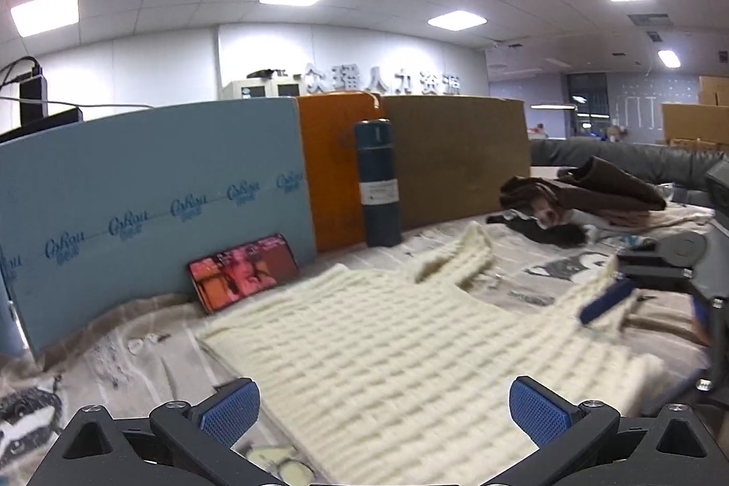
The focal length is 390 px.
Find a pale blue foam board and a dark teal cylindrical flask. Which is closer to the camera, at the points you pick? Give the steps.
Pale blue foam board: at (146, 219), depth ≈ 38.9 cm
Dark teal cylindrical flask: at (377, 183), depth ≈ 61.6 cm
Depths: 38.9 < 61.6
Answer: pale blue foam board
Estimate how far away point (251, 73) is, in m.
2.989
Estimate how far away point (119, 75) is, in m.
2.446
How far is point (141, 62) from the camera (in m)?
2.533
